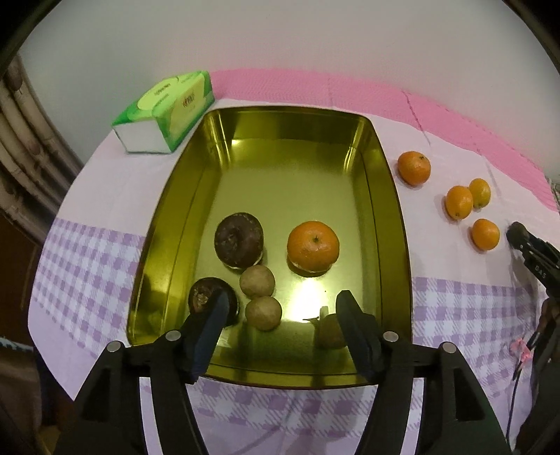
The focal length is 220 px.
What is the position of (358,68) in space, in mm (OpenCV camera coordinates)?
(153, -328, 304)

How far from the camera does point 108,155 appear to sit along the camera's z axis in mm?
245

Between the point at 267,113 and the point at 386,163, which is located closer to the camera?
the point at 386,163

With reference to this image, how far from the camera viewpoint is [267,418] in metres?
0.12

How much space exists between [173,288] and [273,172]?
0.470 feet

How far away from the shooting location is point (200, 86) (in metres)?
0.24

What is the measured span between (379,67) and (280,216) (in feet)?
1.25

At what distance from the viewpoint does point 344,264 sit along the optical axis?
0.17 m

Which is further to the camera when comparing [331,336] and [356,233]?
[356,233]

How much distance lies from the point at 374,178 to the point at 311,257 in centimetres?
10.4

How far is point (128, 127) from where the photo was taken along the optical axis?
196 mm

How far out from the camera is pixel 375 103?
0.929 ft

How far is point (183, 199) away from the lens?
173 mm

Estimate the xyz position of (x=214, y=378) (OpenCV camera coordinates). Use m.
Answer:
(-0.035, 0.074, 0.092)

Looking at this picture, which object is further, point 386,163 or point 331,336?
point 386,163

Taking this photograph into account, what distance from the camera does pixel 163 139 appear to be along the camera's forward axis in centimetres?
21.3

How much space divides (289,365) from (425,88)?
52.0 cm

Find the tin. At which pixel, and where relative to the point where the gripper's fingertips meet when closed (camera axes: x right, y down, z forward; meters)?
(396, 224), offset (0.083, -0.044, 0.008)
